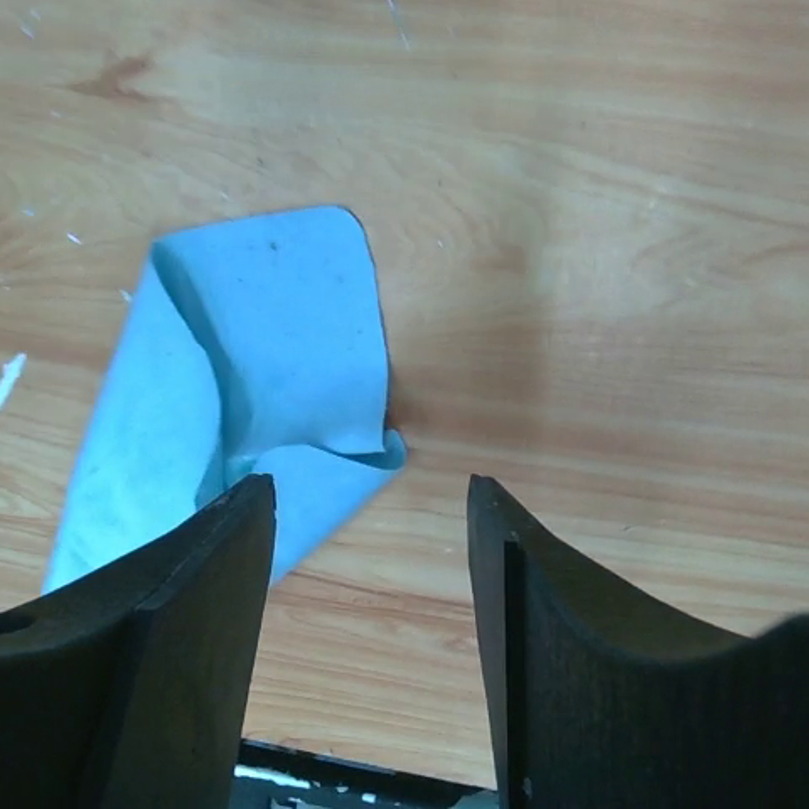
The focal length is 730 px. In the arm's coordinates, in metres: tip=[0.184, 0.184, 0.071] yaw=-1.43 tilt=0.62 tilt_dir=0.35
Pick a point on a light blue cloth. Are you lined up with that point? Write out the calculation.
Light blue cloth: at (248, 375)
Spot straight below the gripper: (408, 419)
Gap right in the picture ≈ -0.045 m
Gap up in the picture ≈ 0.011 m
Picture right, in the arm's axes = (cos(yaw), sin(yaw)) = (cos(-1.43), sin(-1.43)) = (0.140, -0.990)
Picture up, in the arm's axes = (-sin(yaw), cos(yaw)) = (0.990, 0.140)
Move = gap right × picture right + gap up × picture up = -0.045 × (0.140, -0.990) + 0.011 × (0.990, 0.140) = (0.005, 0.046) m
Target = tip + move = (0.184, 0.184) + (0.005, 0.046) = (0.189, 0.230) m
Length of the move = √(0.005² + 0.046²) = 0.046 m
Lined up (within 0.02 m)? 0.046 ≥ 0.02, so no
